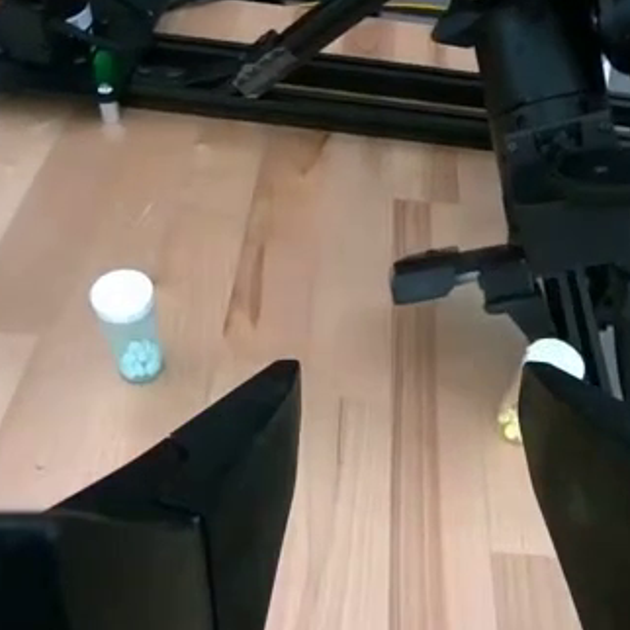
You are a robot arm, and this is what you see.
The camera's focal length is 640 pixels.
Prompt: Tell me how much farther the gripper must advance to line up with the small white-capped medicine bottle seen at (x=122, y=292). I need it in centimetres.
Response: Approximately 17.0 centimetres.

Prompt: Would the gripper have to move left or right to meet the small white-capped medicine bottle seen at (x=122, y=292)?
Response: Left.

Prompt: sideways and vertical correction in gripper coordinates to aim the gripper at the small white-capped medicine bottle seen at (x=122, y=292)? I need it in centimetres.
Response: 11.4 centimetres left and 4.3 centimetres down.

